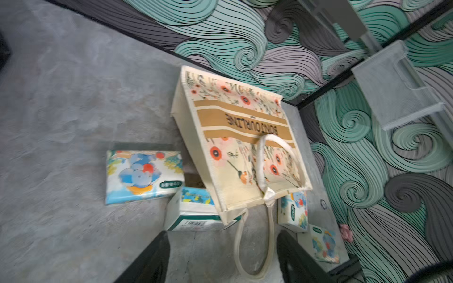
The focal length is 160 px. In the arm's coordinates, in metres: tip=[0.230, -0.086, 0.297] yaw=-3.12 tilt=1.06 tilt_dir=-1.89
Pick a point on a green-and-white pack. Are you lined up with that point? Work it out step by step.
Green-and-white pack: pixel (193, 215)
Spot straight below the gripper: (148, 235)
Gap right in the image ≈ 0.060 m
Gap up in the image ≈ 0.031 m
Image right, in the arm's axes = (cos(yaw), sin(yaw)) = (cos(-3.12), sin(-3.12)) = (-1.000, -0.022)
Image up, in the arm's axes = (-sin(yaw), cos(yaw)) = (0.022, -1.000)
Move = gap right × image right + gap up × image up = 0.060 × (-1.000, -0.022) + 0.031 × (0.022, -1.000) = (-0.059, -0.032) m
Goal = tip + move = (0.230, -0.086) + (-0.059, -0.032) = (0.171, -0.118) m
Distance to move = √((-0.059)² + (-0.032)²) = 0.067 m
Lined up (within 0.02 m)? 0.067 ≥ 0.02, so no
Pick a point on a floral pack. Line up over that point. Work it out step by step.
Floral pack: pixel (144, 176)
Spot straight below the gripper: (148, 235)
Gap right in the image ≈ -0.035 m
Gap up in the image ≈ 0.093 m
Image right, in the arm's axes = (cos(yaw), sin(yaw)) = (cos(-3.12), sin(-3.12)) = (-1.000, -0.022)
Image up, in the arm's axes = (-sin(yaw), cos(yaw)) = (0.022, -1.000)
Move = gap right × image right + gap up × image up = -0.035 × (-1.000, -0.022) + 0.093 × (0.022, -1.000) = (0.037, -0.092) m
Goal = tip + move = (0.230, -0.086) + (0.037, -0.092) = (0.267, -0.178) m
Distance to move = √(0.037² + (-0.092)²) = 0.099 m
Already lined up (within 0.02 m)? 0.099 ≥ 0.02, so no
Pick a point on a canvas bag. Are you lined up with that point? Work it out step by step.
Canvas bag: pixel (245, 127)
Spot straight below the gripper: (148, 235)
Gap right in the image ≈ 0.156 m
Gap up in the image ≈ 0.218 m
Image right, in the arm's axes = (cos(yaw), sin(yaw)) = (cos(-3.12), sin(-3.12)) = (-1.000, -0.022)
Image up, in the arm's axes = (-sin(yaw), cos(yaw)) = (0.022, -1.000)
Move = gap right × image right + gap up × image up = 0.156 × (-1.000, -0.022) + 0.218 × (0.022, -1.000) = (-0.151, -0.221) m
Goal = tip + move = (0.230, -0.086) + (-0.151, -0.221) = (0.079, -0.307) m
Distance to move = √((-0.151)² + (-0.221)²) = 0.268 m
Lined up (within 0.02 m)? 0.268 ≥ 0.02, so no
